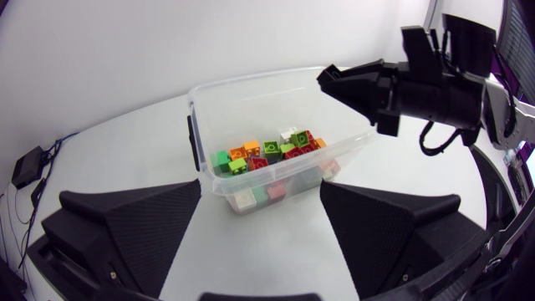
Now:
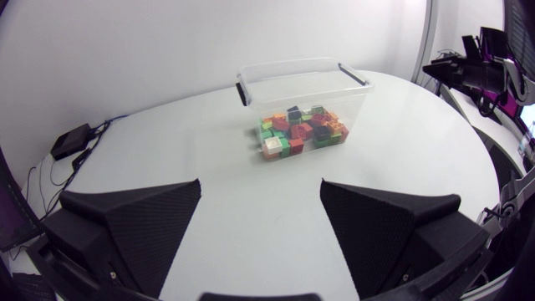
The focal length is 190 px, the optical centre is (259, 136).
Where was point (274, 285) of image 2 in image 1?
out of view
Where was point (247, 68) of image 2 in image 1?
[204, 89]
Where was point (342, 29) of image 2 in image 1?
[330, 20]
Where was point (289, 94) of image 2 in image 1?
[262, 117]
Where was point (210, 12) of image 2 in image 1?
[162, 1]
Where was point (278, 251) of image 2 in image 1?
out of view
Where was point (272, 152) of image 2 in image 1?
[244, 209]
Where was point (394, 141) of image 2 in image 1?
[388, 171]
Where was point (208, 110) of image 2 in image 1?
[162, 130]
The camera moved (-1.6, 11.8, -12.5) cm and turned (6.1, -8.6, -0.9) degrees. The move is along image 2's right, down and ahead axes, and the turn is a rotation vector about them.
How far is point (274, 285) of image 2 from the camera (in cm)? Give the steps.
Same point in image 1: out of view, so can't triangulate
Depth by eye: about 23.7 cm
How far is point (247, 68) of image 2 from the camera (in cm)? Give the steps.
Same point in image 1: (204, 89)
Lens distortion: small
Without the rotation = (204, 89) rotated by (-6.1, 8.6, 0.9) degrees = (235, 111)
Parallax in y = 111 - 68 = 43 px
Pixels from centre = 111 - 136 = -25 px
Depth = (focal length * move down - pixels from centre * move ahead) / parallax = (190 * 11.8 - (-25) * (-12.5)) / 43 = (2242 - 312.5) / 43 = 1929.5 / 43 = 44.9 cm
